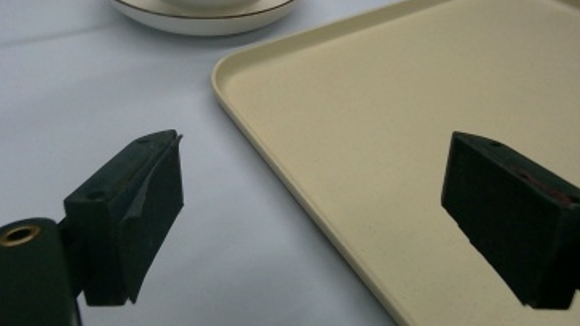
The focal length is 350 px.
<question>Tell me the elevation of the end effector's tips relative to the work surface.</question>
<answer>The tool tip's height over the work surface is 6.8 centimeters.</answer>
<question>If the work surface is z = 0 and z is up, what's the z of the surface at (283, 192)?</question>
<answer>Measured up from the work surface, the surface at (283, 192) is at 0.0 centimeters.</answer>
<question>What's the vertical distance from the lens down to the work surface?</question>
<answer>The lens's height over the work surface is 15.5 centimeters.</answer>
